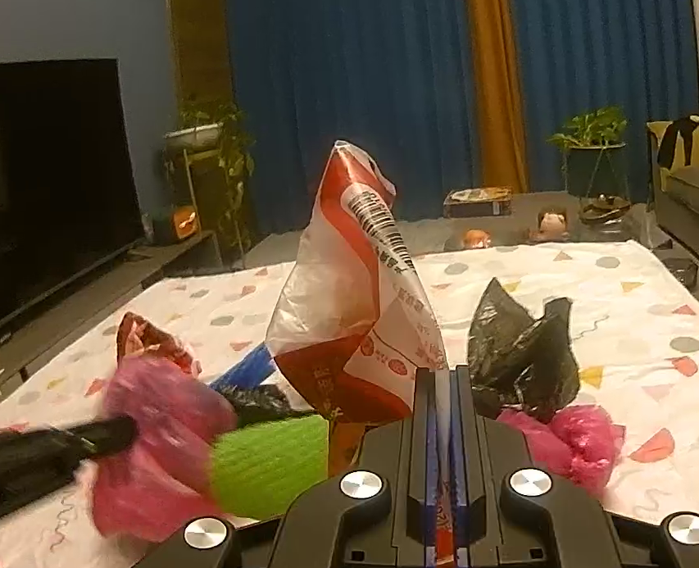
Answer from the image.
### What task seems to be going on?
Picking up or sorting plastic bags

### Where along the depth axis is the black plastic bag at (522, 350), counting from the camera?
26 cm.

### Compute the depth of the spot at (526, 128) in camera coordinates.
304 cm.

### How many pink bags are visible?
Two

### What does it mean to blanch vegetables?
Boil briefly, then chill in ice water

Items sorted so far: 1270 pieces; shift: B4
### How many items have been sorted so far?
1270 pieces

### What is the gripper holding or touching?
It seems to be holding a crinkly red and white plastic package.

